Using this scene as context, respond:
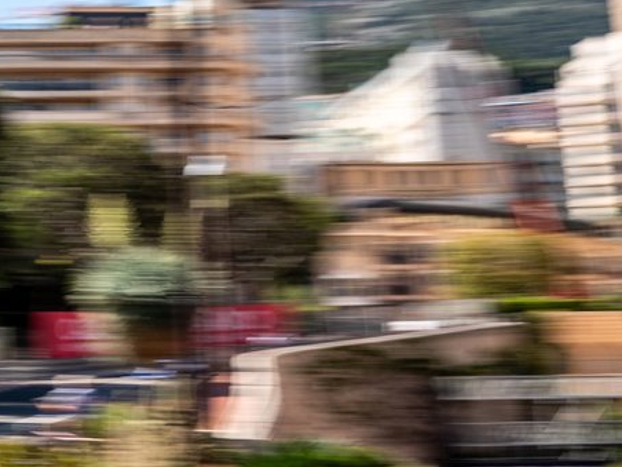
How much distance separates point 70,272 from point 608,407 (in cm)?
3121

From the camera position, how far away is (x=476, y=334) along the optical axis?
3866cm

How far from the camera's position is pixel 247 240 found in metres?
60.3

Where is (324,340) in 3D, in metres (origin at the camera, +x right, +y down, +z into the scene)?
(0.30, 2.74, 33.08)

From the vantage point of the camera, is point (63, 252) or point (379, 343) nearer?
point (379, 343)

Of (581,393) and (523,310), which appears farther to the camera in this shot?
(523,310)

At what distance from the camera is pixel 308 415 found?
25849 mm

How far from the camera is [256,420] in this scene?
24.2 meters

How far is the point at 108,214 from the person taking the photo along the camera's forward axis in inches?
2144

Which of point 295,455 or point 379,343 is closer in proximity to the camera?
point 295,455

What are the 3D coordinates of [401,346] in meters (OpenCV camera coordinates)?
(2.00, 2.58, 29.94)

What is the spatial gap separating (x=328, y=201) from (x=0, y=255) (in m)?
26.8

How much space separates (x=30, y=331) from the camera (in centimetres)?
5516

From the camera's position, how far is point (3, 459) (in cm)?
1165

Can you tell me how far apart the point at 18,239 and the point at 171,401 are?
4391cm

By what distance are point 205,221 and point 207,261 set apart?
0.49 meters

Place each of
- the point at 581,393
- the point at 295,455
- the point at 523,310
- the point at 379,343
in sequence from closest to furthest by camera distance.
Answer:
the point at 295,455 → the point at 379,343 → the point at 581,393 → the point at 523,310

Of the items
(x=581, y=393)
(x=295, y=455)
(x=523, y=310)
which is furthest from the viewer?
(x=523, y=310)

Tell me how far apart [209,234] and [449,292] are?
4834 centimetres

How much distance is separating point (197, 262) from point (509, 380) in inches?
737

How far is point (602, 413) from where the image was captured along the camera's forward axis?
28.4 m

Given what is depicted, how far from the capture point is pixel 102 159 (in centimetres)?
5910

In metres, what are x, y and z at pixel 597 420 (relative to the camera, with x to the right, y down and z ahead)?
(5.85, 3.88, 27.77)
